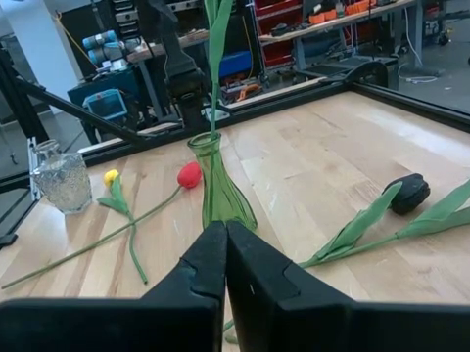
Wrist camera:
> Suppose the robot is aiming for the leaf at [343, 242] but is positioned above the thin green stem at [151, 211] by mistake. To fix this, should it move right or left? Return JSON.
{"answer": "right"}
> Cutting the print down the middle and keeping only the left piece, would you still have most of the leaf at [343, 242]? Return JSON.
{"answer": "no"}
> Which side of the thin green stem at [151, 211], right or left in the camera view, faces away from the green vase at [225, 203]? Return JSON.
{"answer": "left"}
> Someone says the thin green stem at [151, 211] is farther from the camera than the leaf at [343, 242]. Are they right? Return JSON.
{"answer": "yes"}
